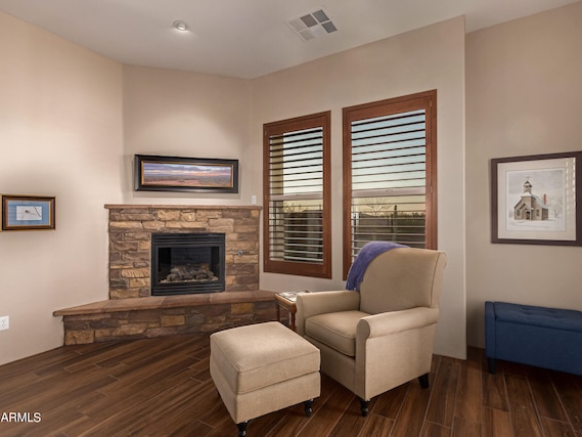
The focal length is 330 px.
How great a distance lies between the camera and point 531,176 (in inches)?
118

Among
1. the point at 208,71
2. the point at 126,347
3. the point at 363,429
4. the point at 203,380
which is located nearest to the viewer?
the point at 363,429

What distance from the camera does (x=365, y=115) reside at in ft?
11.5

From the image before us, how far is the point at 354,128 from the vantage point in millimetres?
3596

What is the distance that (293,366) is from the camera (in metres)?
2.05

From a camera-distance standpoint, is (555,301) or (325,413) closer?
(325,413)

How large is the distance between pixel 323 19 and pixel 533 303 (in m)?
3.23

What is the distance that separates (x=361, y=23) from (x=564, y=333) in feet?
10.1

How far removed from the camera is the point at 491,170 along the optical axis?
3.16 metres

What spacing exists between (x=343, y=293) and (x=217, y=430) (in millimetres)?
1435

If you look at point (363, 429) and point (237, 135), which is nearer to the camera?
point (363, 429)

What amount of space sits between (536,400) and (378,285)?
131 centimetres

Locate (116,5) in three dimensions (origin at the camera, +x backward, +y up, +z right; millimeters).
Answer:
(-2915, 1842, -1514)

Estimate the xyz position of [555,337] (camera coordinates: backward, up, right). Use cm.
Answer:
(-245, -88, 197)

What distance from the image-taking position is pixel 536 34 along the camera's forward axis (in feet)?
9.75

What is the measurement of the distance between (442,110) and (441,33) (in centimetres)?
72

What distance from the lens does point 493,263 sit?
3165 mm

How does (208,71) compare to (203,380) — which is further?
(208,71)

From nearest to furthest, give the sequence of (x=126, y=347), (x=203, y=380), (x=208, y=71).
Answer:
(x=203, y=380), (x=126, y=347), (x=208, y=71)

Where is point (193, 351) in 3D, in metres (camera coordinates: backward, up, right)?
(-3.28, -1.30, -0.95)

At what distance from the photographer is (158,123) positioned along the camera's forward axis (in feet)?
13.3

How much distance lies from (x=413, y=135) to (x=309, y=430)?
2661 mm

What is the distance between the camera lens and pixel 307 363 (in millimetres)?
2102
